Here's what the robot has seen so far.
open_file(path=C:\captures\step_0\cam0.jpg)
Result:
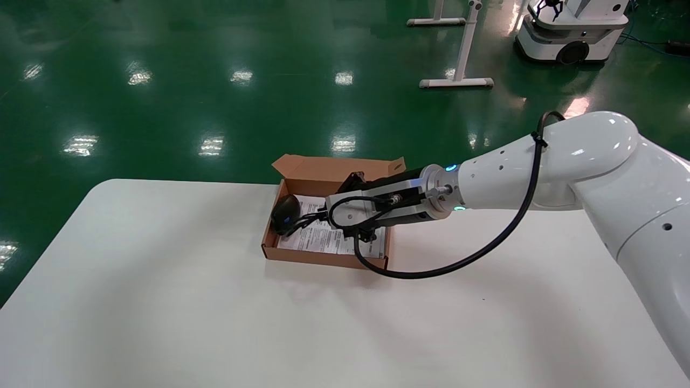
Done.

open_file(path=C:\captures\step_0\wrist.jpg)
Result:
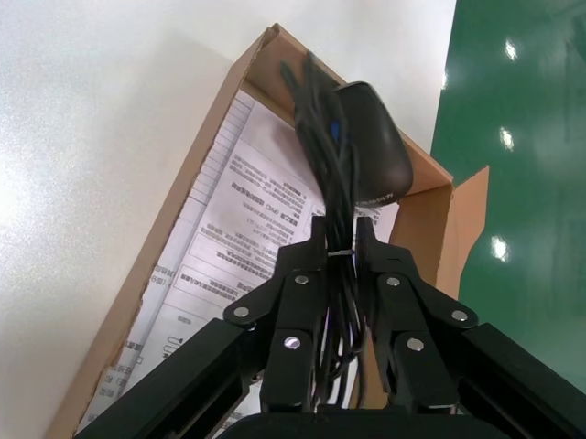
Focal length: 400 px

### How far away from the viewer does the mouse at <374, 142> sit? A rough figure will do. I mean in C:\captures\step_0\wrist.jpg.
around 24 centimeters

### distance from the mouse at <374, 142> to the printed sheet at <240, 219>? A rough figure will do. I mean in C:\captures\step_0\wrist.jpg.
around 9 centimeters

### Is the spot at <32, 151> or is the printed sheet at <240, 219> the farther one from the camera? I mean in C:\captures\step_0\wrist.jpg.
the printed sheet at <240, 219>

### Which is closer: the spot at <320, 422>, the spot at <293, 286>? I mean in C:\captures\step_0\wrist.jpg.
the spot at <320, 422>

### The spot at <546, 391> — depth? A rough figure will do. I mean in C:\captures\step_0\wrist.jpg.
around 7 centimeters

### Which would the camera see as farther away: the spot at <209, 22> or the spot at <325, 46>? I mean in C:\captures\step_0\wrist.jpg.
the spot at <325, 46>

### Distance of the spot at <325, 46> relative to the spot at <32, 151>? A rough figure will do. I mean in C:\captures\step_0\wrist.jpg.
around 21 centimeters

